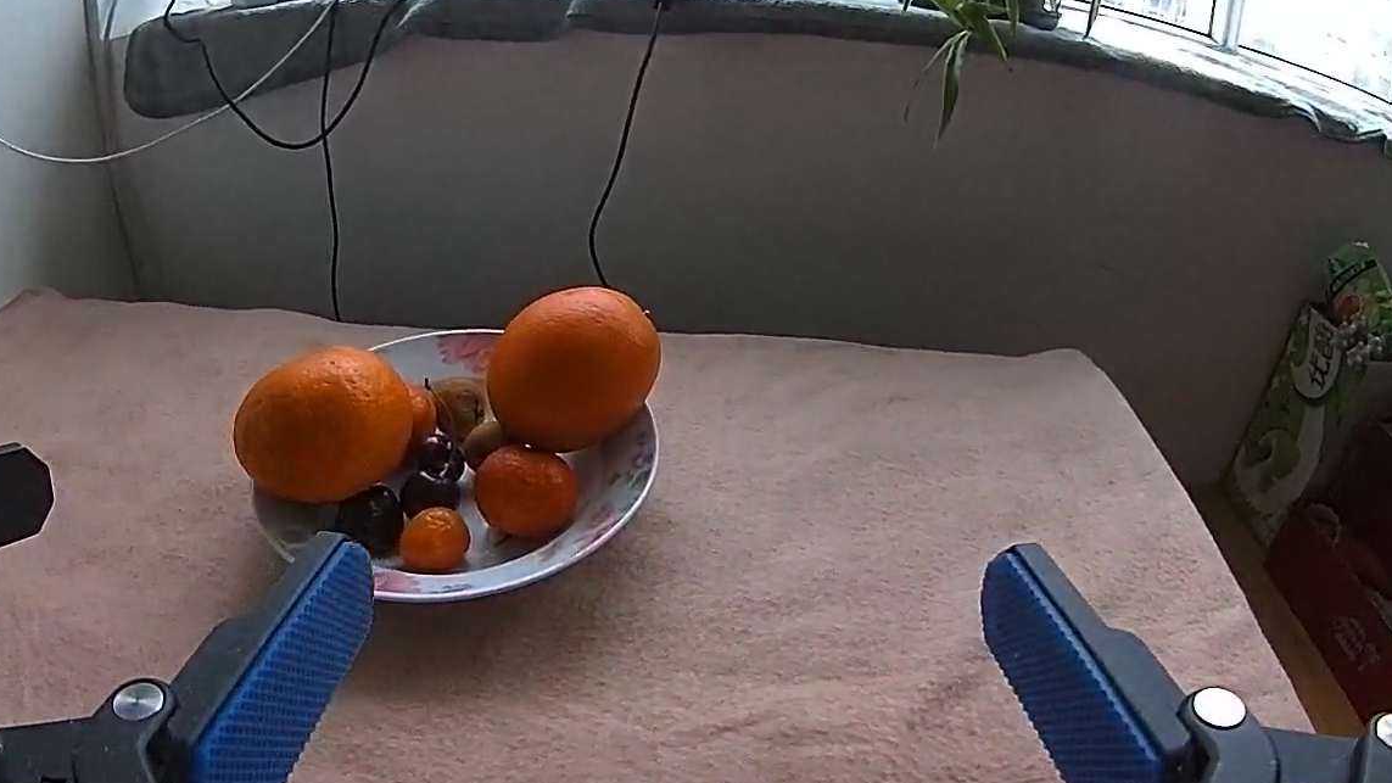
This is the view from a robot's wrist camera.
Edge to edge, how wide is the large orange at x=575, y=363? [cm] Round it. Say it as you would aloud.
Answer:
seven centimetres
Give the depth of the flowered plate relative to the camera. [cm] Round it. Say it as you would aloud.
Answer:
thirty-one centimetres
